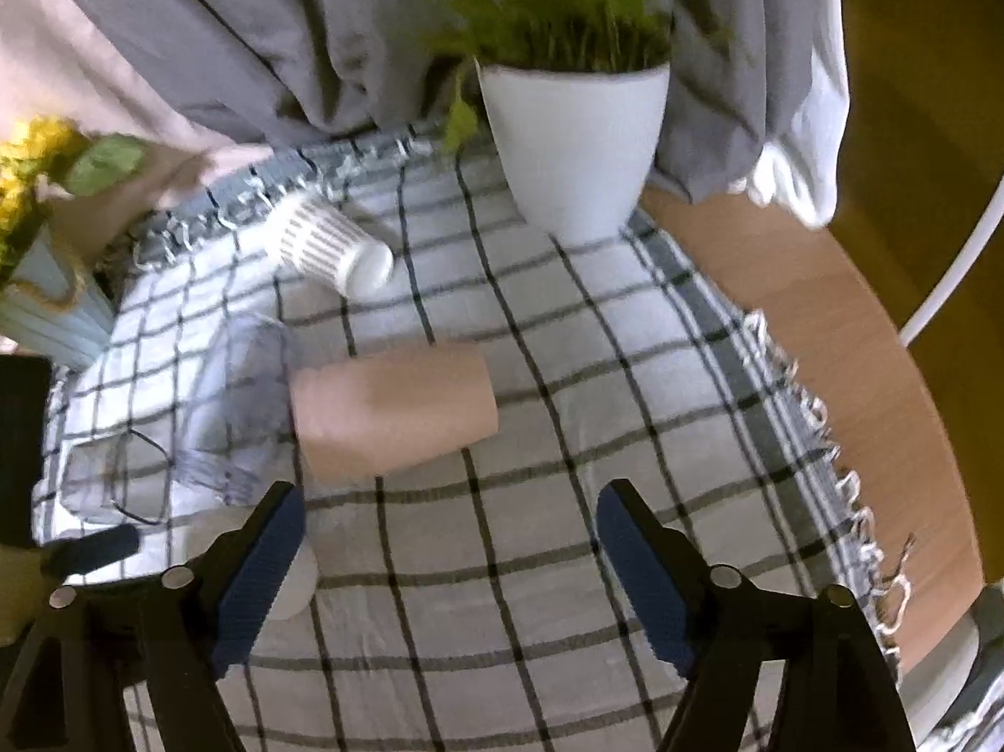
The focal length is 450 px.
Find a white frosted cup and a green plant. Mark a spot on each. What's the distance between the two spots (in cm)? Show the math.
White frosted cup: pixel (308, 234), depth ≈ 31.8 cm
Green plant: pixel (582, 2), depth ≈ 20.4 cm
Difference in the image plane ≈ 23.2 cm
Depth difference = 31.8 − 20.4 = 11.4 cm
Straight-line distance = √(difference in the image plane² + depth difference²) = √(23.2² + 11.4²) = 25.8 cm
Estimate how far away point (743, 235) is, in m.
0.325
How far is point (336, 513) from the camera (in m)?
0.261
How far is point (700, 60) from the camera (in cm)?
26.0
